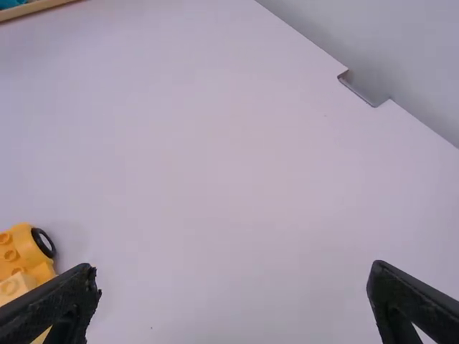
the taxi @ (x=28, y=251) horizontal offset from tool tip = Left 14.9 cm
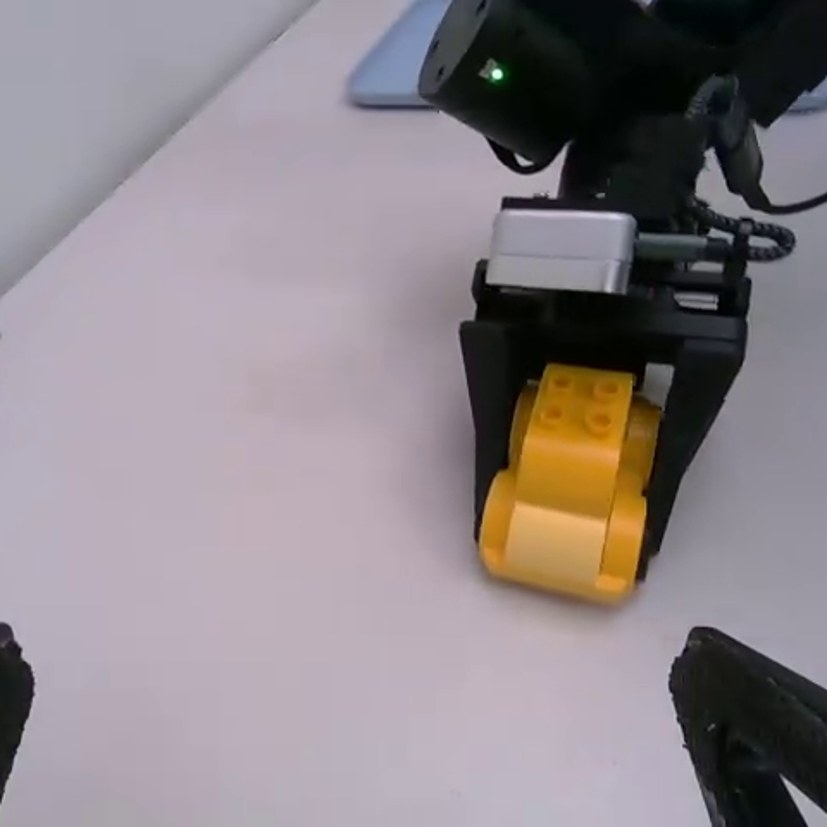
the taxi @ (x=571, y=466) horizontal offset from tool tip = Right 7.8 cm
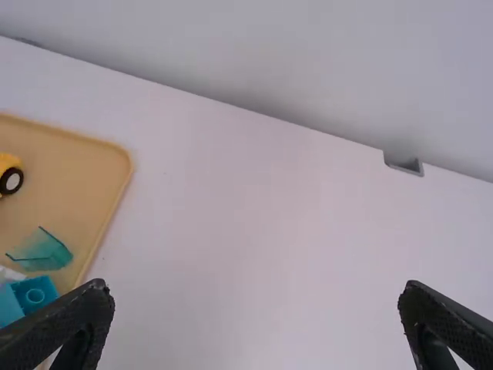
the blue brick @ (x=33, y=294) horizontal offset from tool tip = Left 18.1 cm
